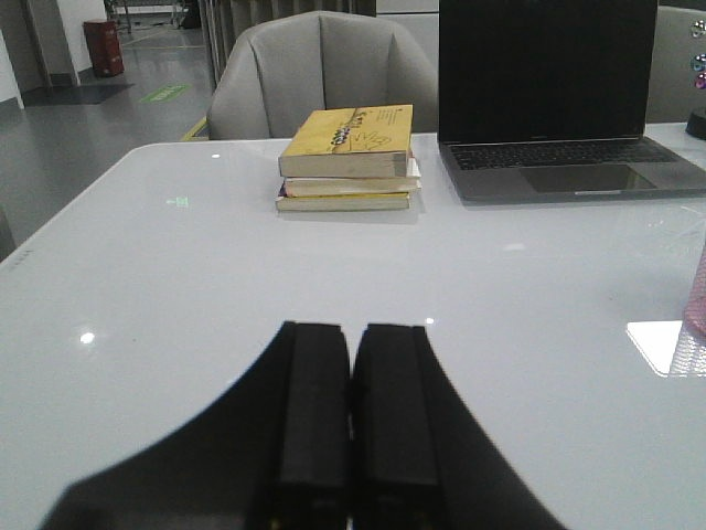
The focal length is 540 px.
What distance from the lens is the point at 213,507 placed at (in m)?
0.06

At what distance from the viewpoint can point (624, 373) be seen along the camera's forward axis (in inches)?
14.33

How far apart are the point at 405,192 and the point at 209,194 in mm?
249

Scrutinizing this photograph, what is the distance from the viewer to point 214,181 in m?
0.72

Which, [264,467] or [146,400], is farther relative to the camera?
[146,400]

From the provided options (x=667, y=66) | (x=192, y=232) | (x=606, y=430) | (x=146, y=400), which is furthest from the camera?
(x=667, y=66)

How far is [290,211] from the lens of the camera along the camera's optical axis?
2.046 ft

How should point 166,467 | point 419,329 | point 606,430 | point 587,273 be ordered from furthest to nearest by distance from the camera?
point 587,273, point 606,430, point 419,329, point 166,467

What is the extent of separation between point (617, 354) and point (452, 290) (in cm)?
13.3

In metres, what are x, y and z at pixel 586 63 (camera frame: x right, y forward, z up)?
(0.326, 0.764, 0.248)

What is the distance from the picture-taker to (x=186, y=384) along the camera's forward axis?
37.1cm

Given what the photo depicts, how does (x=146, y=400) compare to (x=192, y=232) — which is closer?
(x=146, y=400)

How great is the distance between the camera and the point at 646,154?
722mm

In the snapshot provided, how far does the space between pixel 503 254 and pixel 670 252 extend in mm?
151

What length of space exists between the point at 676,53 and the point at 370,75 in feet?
1.91

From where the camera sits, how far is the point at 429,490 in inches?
2.76

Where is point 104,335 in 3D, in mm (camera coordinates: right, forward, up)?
(-195, 426, -74)

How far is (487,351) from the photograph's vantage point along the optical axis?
0.39 metres

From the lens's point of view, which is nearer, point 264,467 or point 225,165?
point 264,467

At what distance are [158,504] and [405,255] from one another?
18.24 inches

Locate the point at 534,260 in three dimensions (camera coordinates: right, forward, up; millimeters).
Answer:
(167, 503, -18)

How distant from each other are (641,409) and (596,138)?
54.6 centimetres

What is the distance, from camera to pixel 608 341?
394 mm
